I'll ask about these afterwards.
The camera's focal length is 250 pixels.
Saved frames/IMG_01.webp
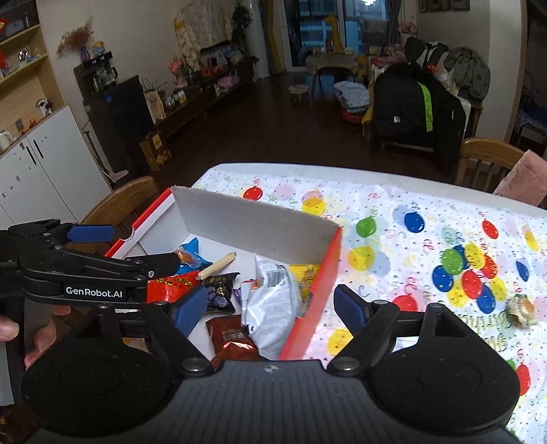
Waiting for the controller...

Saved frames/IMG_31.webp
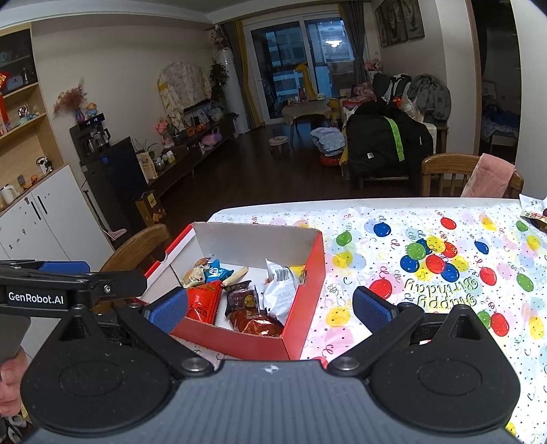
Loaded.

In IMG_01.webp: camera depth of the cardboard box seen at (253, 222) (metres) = 0.361
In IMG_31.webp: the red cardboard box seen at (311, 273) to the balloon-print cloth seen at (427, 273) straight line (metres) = 0.242
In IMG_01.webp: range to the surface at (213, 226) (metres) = 0.416
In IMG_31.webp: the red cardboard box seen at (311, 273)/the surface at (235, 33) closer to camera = red cardboard box seen at (311, 273)
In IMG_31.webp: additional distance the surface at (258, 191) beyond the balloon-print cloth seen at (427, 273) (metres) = 2.100
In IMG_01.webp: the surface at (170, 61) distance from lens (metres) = 2.451
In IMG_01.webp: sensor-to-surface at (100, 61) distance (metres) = 1.517
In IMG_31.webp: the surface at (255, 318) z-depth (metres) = 0.363
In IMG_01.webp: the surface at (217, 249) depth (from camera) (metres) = 0.431
